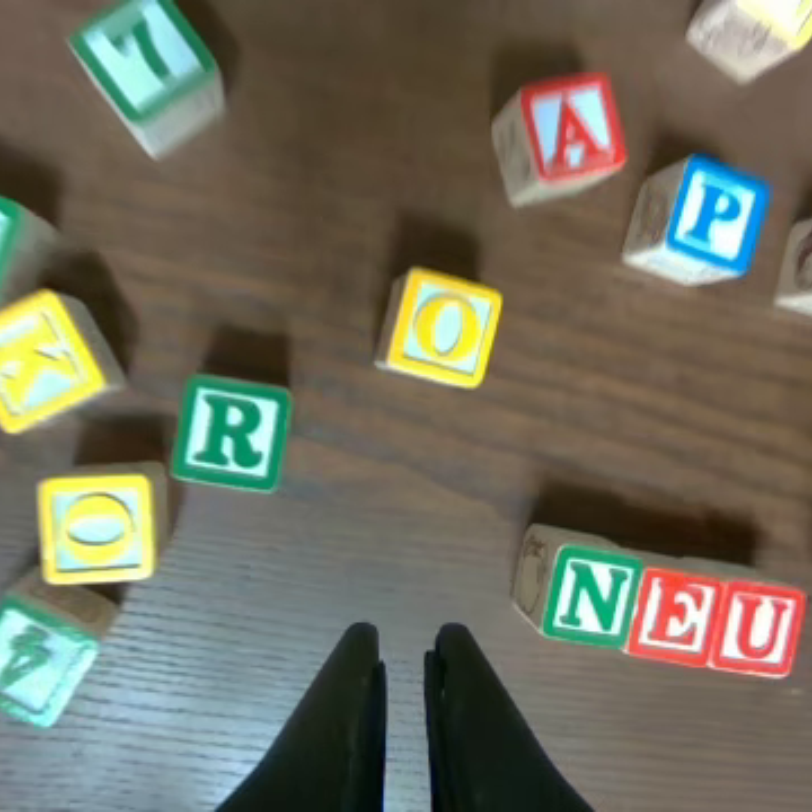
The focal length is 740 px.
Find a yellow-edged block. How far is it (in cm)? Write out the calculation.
Position in the image: (102, 504)
Endpoints: (101, 470), (106, 580)
Span in the image = √((106 − 101)² + (580 − 470)²) = 110 px
Real span ≈ 3.1 cm
Distance from the camera = focal length × real span ÷ span in the image = 740 × 3.1 ÷ 110 = 20.9 cm
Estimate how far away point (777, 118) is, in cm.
26.5
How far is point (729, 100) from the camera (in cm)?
26.1
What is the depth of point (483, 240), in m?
0.249
